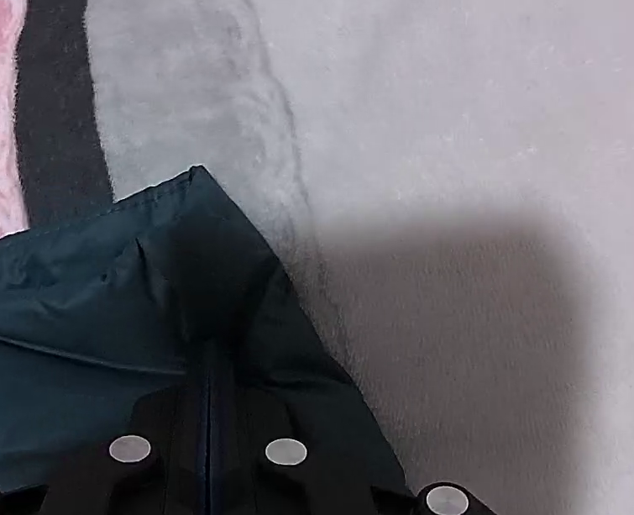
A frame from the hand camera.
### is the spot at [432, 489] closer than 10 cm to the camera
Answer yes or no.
yes

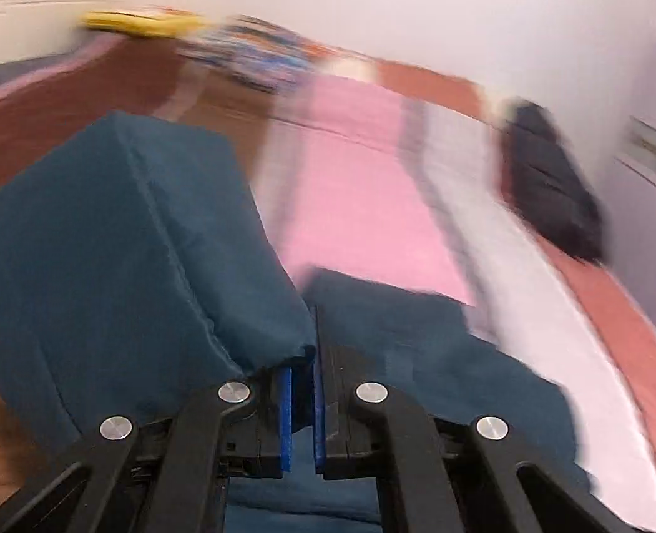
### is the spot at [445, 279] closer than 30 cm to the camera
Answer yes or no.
no

